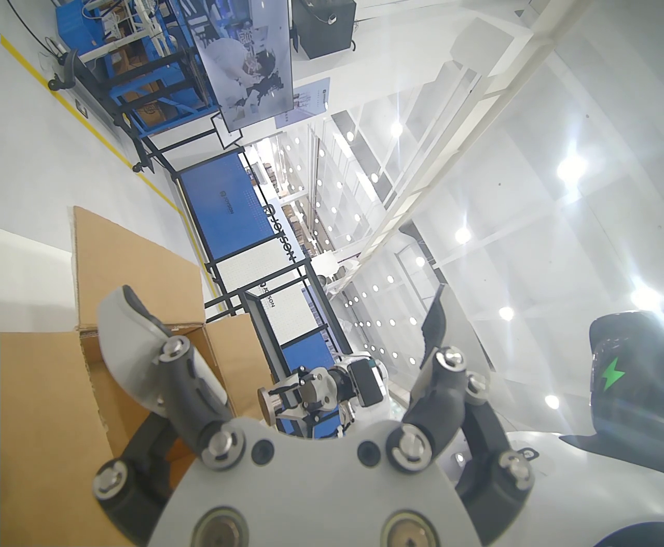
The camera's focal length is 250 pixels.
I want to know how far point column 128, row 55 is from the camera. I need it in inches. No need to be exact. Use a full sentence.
Point column 128, row 55 has a depth from the camera of 89 in.

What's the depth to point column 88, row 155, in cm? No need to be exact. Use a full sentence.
From the lens, point column 88, row 155 is about 160 cm away.

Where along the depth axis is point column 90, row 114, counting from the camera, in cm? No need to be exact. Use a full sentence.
Point column 90, row 114 sits 181 cm from the camera.

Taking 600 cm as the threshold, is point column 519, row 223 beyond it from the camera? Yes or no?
no

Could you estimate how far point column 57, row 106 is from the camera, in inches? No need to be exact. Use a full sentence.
Point column 57, row 106 lies at roughly 56 in from the camera.

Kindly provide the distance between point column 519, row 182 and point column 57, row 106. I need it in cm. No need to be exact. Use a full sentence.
The direct distance between point column 519, row 182 and point column 57, row 106 works out to 560 cm.

